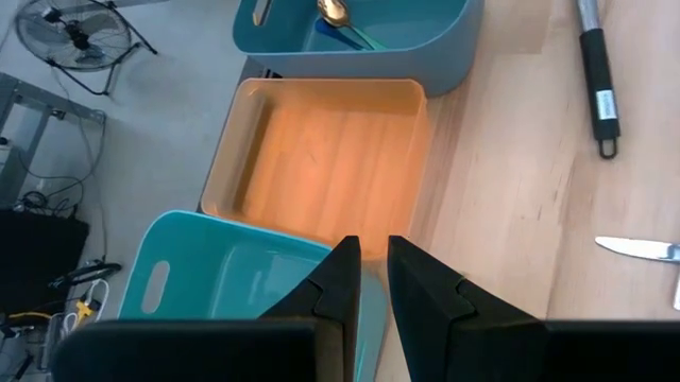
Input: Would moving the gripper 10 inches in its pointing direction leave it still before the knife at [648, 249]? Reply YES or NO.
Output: NO
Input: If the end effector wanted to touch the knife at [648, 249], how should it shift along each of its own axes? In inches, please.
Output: right: 9.6 inches; down: 3.3 inches; forward: 6.1 inches
